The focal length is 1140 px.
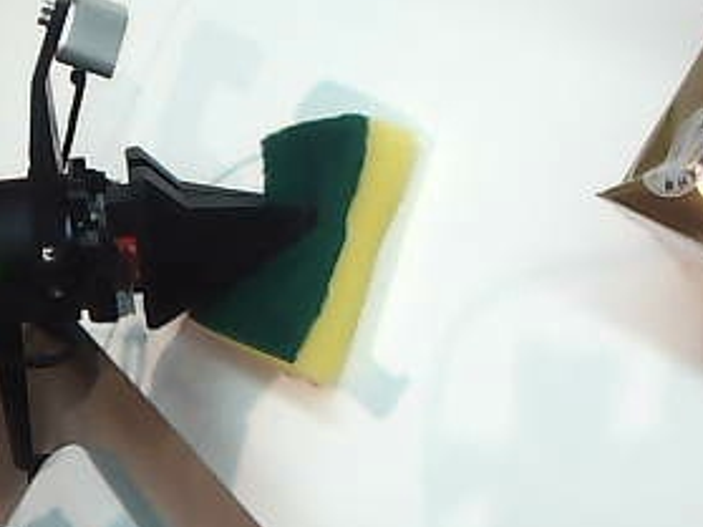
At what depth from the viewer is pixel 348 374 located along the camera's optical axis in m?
0.447

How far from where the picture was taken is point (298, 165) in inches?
19.39

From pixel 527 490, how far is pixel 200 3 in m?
0.341

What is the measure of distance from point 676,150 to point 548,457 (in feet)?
0.378

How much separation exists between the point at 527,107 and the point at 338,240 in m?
0.091

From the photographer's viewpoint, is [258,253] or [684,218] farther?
[258,253]

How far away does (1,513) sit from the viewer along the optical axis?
2.137 meters

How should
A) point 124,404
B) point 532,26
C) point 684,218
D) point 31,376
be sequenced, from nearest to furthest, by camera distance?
1. point 684,218
2. point 532,26
3. point 124,404
4. point 31,376

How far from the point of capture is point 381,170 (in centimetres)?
46.7

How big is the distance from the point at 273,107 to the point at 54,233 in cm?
14.7

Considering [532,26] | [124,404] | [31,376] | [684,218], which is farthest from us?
[31,376]

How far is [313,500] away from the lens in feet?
1.437

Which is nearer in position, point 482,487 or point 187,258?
point 482,487

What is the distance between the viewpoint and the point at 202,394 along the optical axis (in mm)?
504

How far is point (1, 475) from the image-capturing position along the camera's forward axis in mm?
2189

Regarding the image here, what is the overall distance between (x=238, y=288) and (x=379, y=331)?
0.231ft

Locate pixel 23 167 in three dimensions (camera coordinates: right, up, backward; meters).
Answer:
(-0.203, 0.060, -0.696)

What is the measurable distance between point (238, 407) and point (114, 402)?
1501 millimetres

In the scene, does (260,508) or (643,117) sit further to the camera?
(260,508)

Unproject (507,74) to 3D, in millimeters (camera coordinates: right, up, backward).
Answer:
(57, 70, -439)

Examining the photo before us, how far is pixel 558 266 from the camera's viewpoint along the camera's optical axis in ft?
1.299

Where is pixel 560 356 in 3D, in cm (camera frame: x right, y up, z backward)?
(6.7, -3.1, -38.4)

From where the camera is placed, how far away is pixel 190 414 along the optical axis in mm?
507
